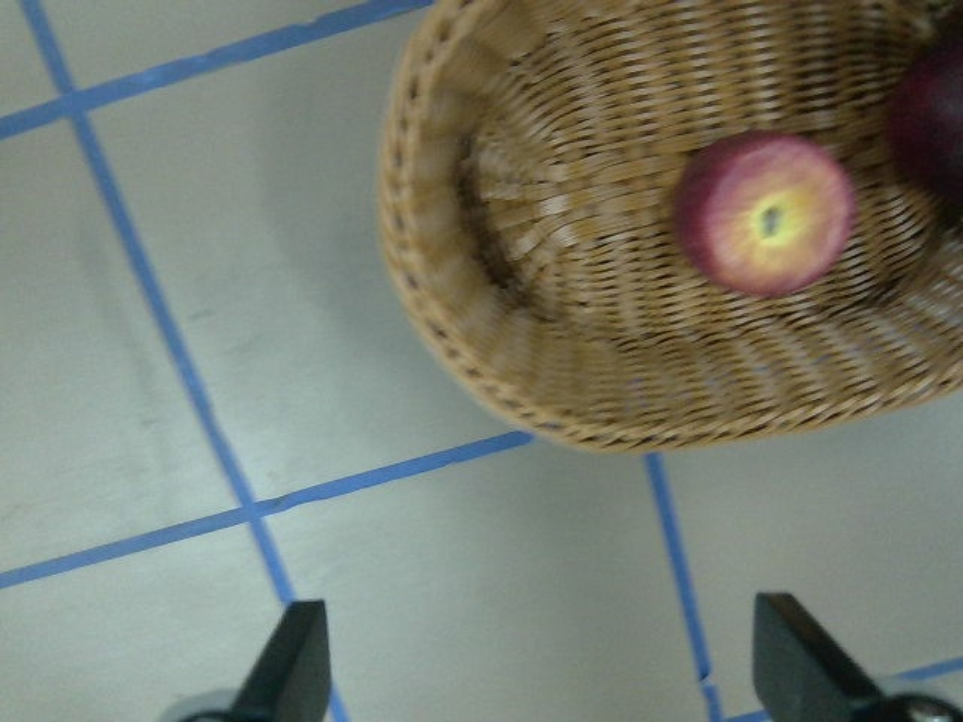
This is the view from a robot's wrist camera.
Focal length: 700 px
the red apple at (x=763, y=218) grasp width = 75 millimeters
